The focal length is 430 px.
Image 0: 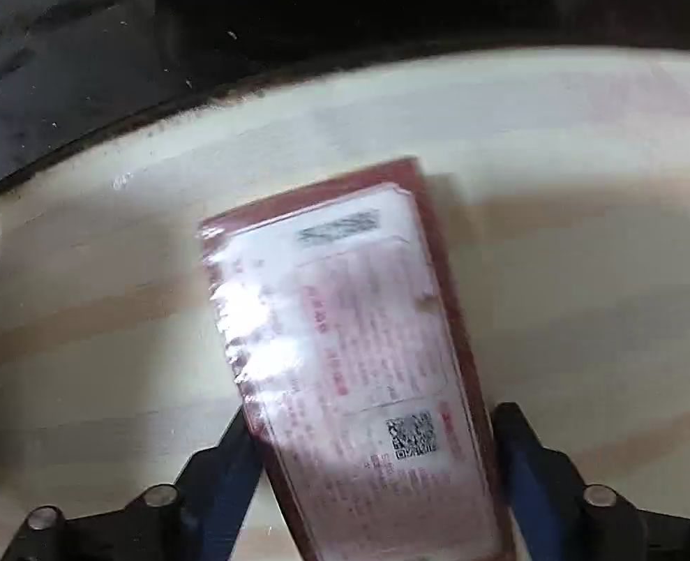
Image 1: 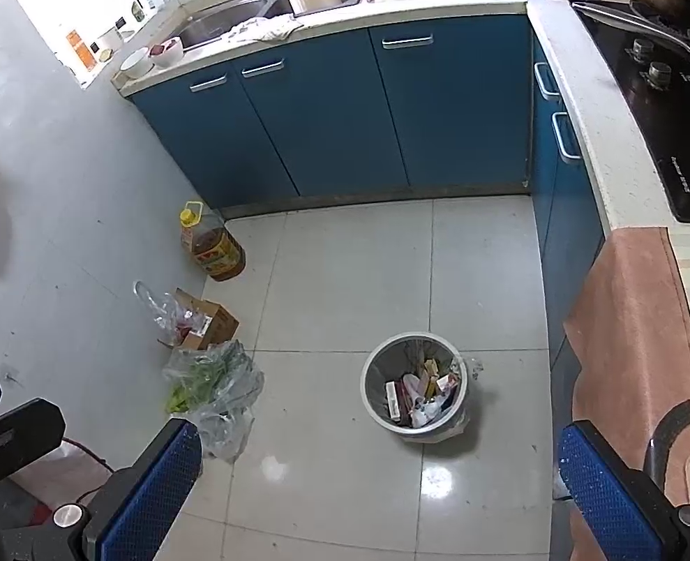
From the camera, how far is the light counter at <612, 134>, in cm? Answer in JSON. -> {"estimate_cm": 53.4}
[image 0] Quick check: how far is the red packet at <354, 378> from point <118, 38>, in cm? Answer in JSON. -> {"estimate_cm": 12.2}
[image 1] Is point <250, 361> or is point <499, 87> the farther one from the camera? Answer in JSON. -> {"estimate": "point <250, 361>"}
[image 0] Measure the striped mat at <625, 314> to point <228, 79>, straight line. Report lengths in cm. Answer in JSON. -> {"estimate_cm": 11.8}
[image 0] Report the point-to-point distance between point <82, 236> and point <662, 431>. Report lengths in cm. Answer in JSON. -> {"estimate_cm": 16.9}
